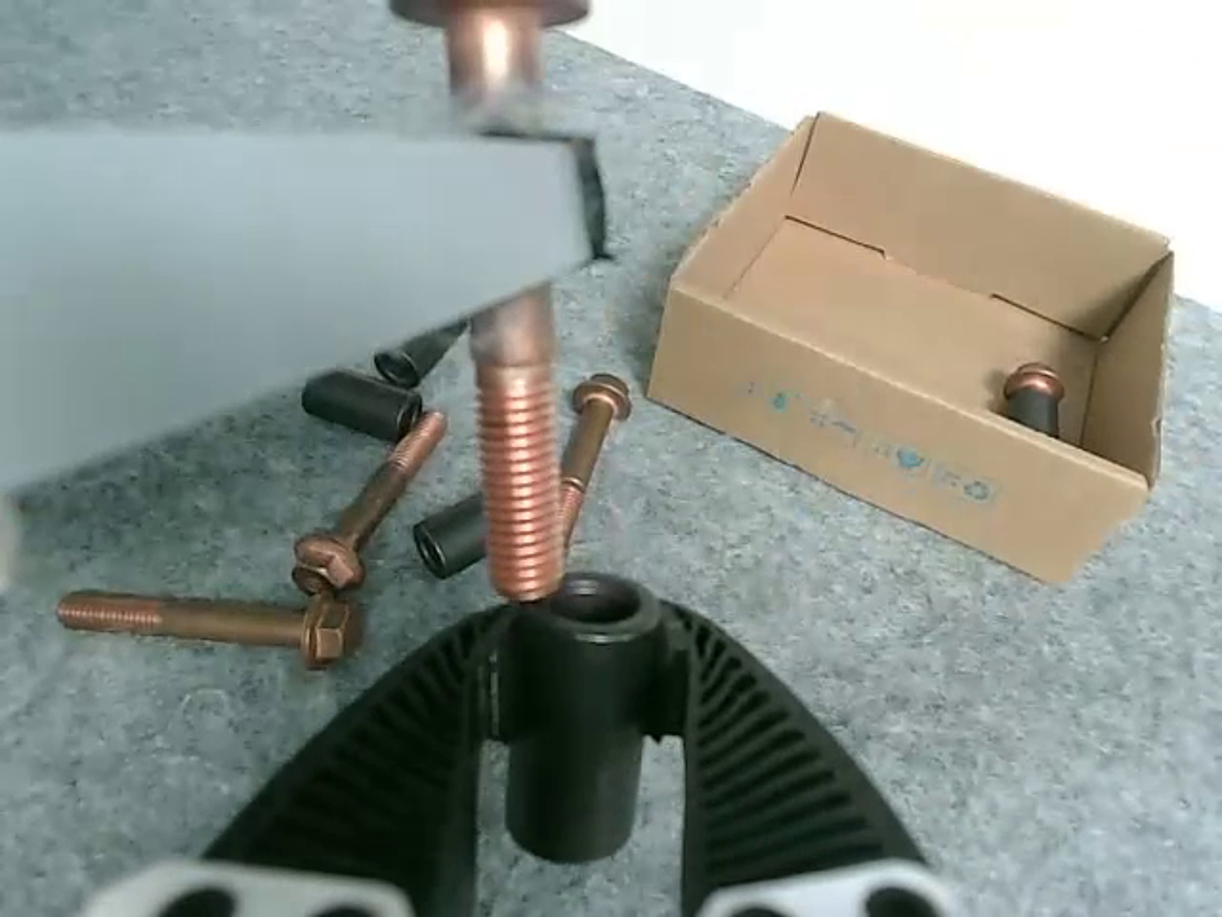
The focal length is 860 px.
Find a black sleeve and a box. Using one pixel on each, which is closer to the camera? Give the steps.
Black sleeve: at (573, 736), depth ≈ 11.3 cm
Box: at (879, 449), depth ≈ 27.7 cm
Comparison: 11.3 < 27.7
Closer: black sleeve
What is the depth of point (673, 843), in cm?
20.7
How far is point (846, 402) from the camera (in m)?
0.270
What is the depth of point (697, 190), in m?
0.415
